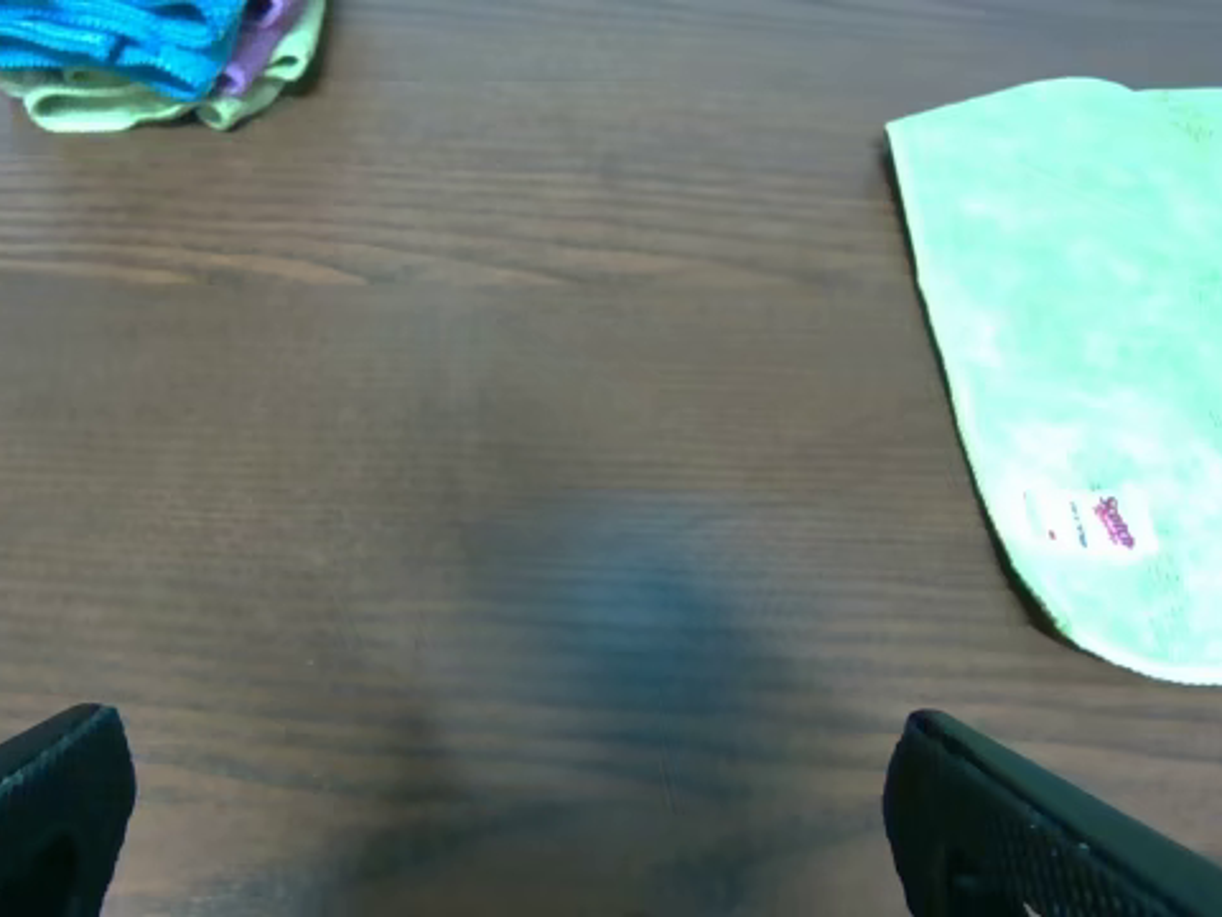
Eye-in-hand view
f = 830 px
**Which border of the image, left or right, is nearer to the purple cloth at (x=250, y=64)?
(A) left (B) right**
A

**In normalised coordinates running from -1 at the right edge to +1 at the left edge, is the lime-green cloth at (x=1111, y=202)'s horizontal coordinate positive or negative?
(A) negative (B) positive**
A

